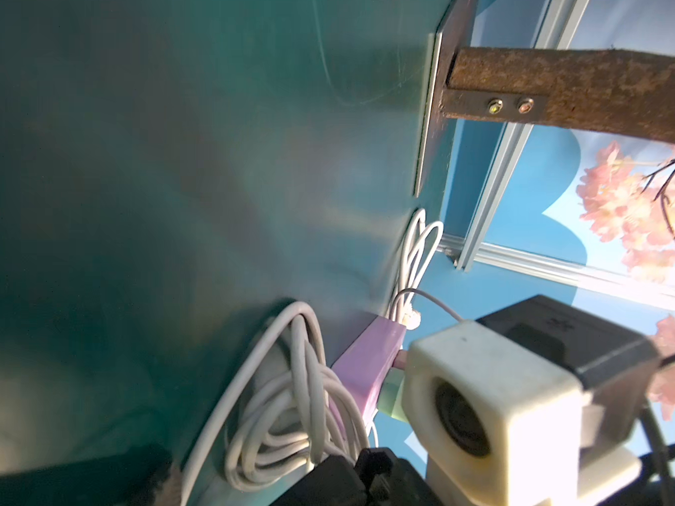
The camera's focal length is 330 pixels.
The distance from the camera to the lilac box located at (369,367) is 254 mm.
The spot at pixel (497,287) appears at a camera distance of 857 mm.
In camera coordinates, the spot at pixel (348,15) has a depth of 115 mm.
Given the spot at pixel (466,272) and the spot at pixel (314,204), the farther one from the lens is the spot at pixel (466,272).
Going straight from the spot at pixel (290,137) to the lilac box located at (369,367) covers 195 mm.
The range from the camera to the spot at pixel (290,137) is 101 mm.
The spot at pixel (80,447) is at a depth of 56 mm.
